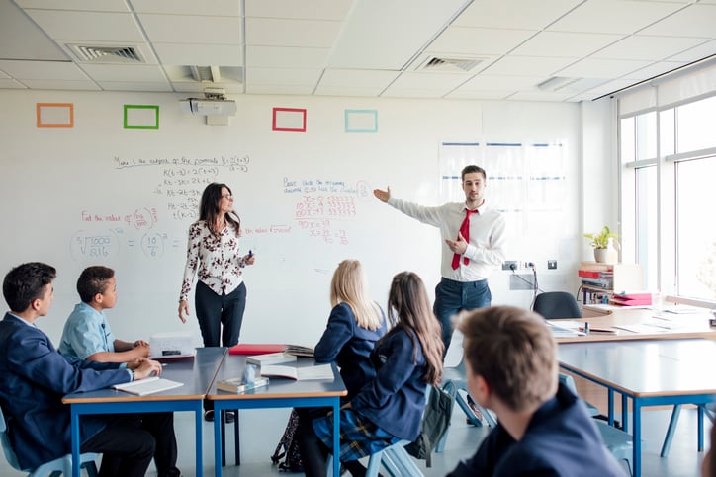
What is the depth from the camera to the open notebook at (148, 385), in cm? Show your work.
Edges: (113, 387), (183, 384)
True span across the view ≈ 28.4 cm
Span in the image = √((183 − 113)² + (387 − 384)²) = 70 px
Focal length ≈ 580 px
Depth = focal length × true span ÷ span in the image = 580 × 28.4 ÷ 70 = 235.3 cm
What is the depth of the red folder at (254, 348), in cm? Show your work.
Edges: (229, 349), (286, 349)
True span across the view ≈ 31.1 cm
Span in the image = 286 − 229 = 57 px
Depth = focal length × true span ÷ span in the image = 580 × 31.1 ÷ 57 = 316.5 cm
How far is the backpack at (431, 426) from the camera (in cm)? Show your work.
Edges: (446, 392), (417, 459)
True span across the view ≈ 31.1 cm
Span in the image = √((446 − 417)² + (459 − 392)²) = 73 px
Depth = focal length × true span ÷ span in the image = 580 × 31.1 ÷ 73 = 247.1 cm
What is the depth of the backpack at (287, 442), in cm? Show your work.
Edges: (292, 409), (298, 473)
True span across the view ≈ 34.6 cm
Span in the image = √((298 − 292)² + (473 − 409)²) = 64 px
Depth = focal length × true span ÷ span in the image = 580 × 34.6 ÷ 64 = 313.6 cm
